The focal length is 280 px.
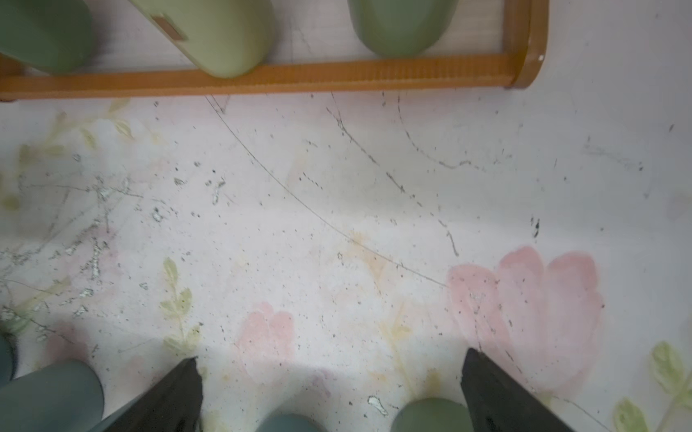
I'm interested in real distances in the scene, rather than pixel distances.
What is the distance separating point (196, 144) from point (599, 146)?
32.2 cm

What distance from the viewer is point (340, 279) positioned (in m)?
0.230

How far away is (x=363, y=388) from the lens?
227mm

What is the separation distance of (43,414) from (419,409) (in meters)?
0.299

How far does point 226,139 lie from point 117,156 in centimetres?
11.8

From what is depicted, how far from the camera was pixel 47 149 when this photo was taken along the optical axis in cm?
27.1

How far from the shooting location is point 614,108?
20.6 cm

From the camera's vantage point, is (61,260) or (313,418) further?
(61,260)

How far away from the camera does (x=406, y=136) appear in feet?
0.736

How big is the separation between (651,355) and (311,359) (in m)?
0.241

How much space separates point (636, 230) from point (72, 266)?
19.14 inches

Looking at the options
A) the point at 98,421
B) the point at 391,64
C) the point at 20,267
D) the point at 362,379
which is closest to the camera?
the point at 391,64

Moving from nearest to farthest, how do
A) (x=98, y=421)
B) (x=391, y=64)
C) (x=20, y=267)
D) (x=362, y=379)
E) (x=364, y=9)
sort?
1. (x=364, y=9)
2. (x=391, y=64)
3. (x=362, y=379)
4. (x=98, y=421)
5. (x=20, y=267)

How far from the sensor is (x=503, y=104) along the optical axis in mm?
215

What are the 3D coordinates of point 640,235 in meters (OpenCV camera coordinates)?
(0.203, 0.013, 0.204)

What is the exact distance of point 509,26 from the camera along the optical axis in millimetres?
203

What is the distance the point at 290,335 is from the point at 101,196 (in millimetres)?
230

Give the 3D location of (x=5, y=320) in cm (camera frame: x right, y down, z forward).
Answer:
(-36.8, 10.6, 27.6)

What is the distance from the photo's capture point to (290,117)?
0.237 metres

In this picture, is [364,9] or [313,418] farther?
[313,418]

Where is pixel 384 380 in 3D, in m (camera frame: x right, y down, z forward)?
(0.031, 0.124, 0.224)

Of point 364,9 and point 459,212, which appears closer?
point 364,9

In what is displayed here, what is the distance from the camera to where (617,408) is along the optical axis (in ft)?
0.669
